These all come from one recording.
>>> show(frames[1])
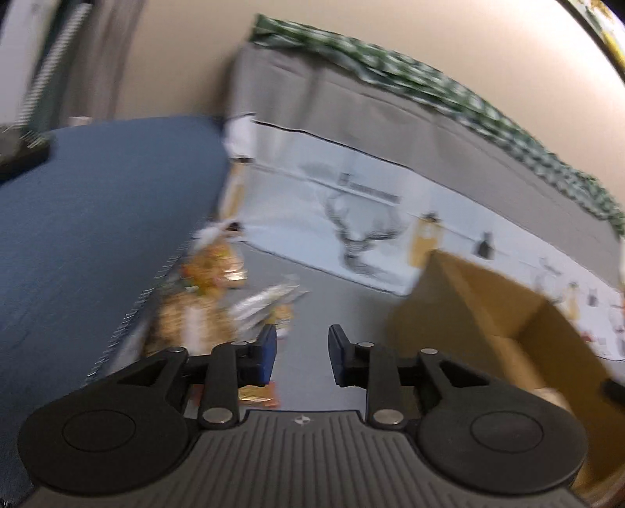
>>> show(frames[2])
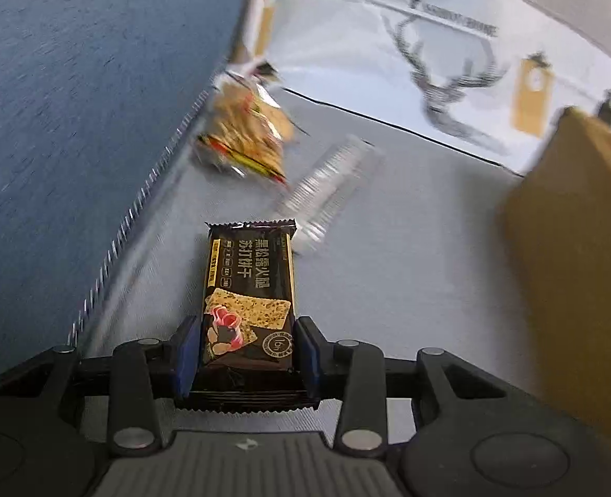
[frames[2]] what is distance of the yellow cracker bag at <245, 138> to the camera The depth is 270 mm.
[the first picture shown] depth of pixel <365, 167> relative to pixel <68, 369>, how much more Pixel <365, 167> sits 458 mm further back.
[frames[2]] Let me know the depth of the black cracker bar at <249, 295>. Approximately 149 mm.
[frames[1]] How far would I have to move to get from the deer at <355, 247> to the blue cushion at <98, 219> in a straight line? Straight line: 489 mm.
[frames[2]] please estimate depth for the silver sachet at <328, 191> It's about 288 mm away.
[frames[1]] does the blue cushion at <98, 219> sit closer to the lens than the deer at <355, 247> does yep
